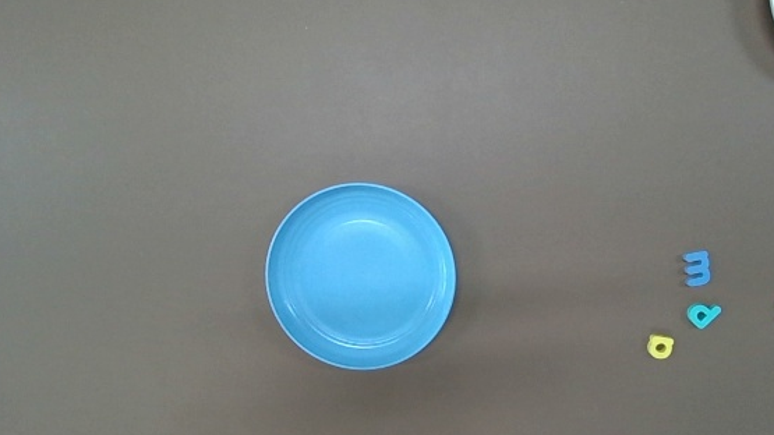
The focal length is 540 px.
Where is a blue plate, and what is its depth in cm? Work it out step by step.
Position in the image: (360, 262)
Opposite edges: (267, 276), (455, 276)
Size in the image = 455 - 267 = 188 px
Real size ~ 19.6 cm
Distance = focal length * real size / size in the image = 540 * 19.6 / 188 = 56.3 cm
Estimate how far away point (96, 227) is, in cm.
58.2
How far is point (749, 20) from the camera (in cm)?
53.1
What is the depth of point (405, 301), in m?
0.581
